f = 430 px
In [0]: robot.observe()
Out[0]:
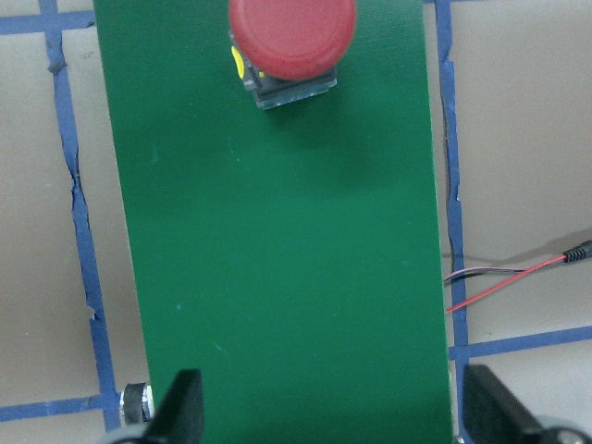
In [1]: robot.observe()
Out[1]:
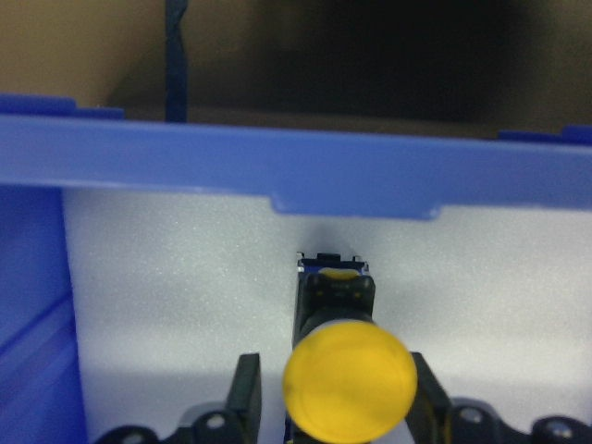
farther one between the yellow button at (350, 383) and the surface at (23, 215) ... The surface at (23, 215).
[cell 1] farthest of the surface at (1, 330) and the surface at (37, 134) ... The surface at (1, 330).
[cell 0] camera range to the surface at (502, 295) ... 0.295 metres.
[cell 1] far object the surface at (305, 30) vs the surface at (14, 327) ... The surface at (305, 30).
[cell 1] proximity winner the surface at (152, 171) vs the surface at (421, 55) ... The surface at (152, 171).
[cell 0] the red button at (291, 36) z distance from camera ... 0.141 metres.
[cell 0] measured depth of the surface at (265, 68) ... 0.147 metres.
